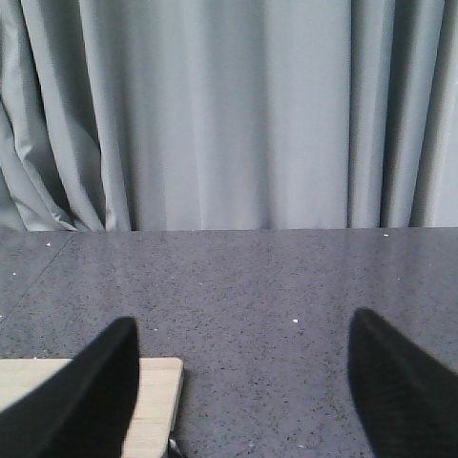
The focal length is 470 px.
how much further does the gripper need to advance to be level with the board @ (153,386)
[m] about 0.230m
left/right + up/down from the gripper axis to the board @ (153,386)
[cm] left 7.8cm / down 20.6cm
